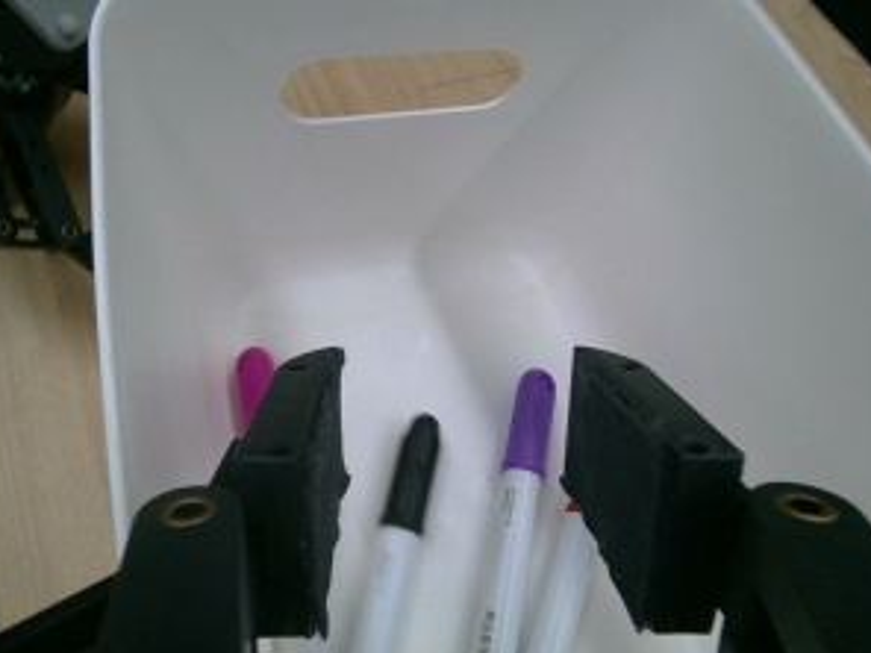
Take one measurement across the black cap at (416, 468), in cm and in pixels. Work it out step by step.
True size ≈ 4.5 cm
Edge pixels: (401, 525), (432, 415)
Apparent size = √((432 − 401)² + (525 − 415)²) = 114 px
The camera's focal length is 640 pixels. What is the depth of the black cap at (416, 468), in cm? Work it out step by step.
Depth = focal length × true size / apparent size = 640 × 4.5 / 114 = 25.3 cm
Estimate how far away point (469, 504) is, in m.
0.253
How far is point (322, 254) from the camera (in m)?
0.275
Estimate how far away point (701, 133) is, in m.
0.206
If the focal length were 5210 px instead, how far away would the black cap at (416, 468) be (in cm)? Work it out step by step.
Depth = focal length × true size / apparent size = 5210 × 4.5 / 114 = 205.7 cm
